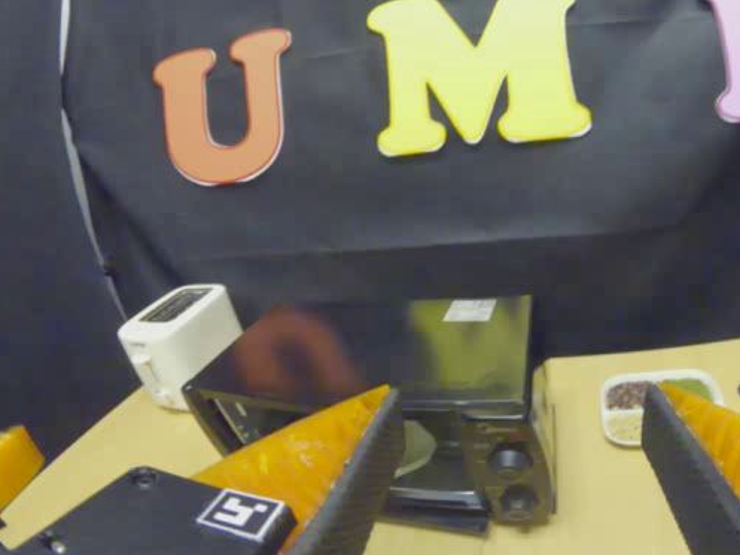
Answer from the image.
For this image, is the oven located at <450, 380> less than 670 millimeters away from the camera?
yes

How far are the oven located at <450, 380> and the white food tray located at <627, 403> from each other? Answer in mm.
294

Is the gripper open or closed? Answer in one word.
Open

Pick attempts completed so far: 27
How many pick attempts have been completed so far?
27 pick attempts

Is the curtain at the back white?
No, the curtain at the back is black.

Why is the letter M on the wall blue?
It's actually yellow.

